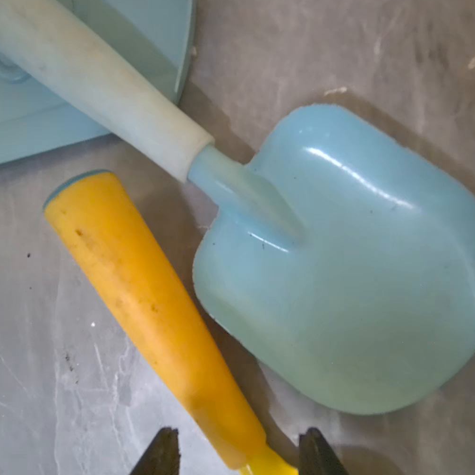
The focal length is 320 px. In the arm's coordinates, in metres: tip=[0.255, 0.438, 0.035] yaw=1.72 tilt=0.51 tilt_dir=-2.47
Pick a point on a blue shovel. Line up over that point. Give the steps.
Blue shovel: pixel (348, 274)
Spot straight below the gripper: (244, 422)
Error right in the picture ≈ 0.032 m
Error up in the picture ≈ 0.048 m
Picture right, in the arm's axes = (cos(yaw), sin(yaw)) = (cos(1.72), sin(1.72)) = (-0.149, 0.989)
Picture up, in the arm's axes = (-sin(yaw), cos(yaw)) = (-0.989, -0.149)
Move = error right × picture right + error up × picture up = 0.032 × (-0.149, 0.989) + 0.048 × (-0.989, -0.149) = (-0.052, 0.024) m
Goal = tip + move = (0.255, 0.438) + (-0.052, 0.024) = (0.203, 0.462) m
Distance to move = √((-0.052)² + 0.024²) = 0.057 m
Lined up already (within 0.02 m)? 0.057 ≥ 0.02, so no
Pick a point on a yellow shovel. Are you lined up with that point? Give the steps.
Yellow shovel: pixel (151, 312)
Spot straight below the gripper: (244, 422)
Error right in the picture ≈ -0.028 m
Error up in the picture ≈ 0.036 m
Picture right, in the arm's axes = (cos(yaw), sin(yaw)) = (cos(1.72), sin(1.72)) = (-0.149, 0.989)
Picture up, in the arm's axes = (-sin(yaw), cos(yaw)) = (-0.989, -0.149)
Move = error right × picture right + error up × picture up = -0.028 × (-0.149, 0.989) + 0.036 × (-0.989, -0.149) = (-0.031, -0.033) m
Goal = tip + move = (0.255, 0.438) + (-0.031, -0.033) = (0.224, 0.405) m
Distance to move = √((-0.031)² + (-0.033)²) = 0.045 m
Lined up (within 0.02 m)? 0.045 ≥ 0.02, so no
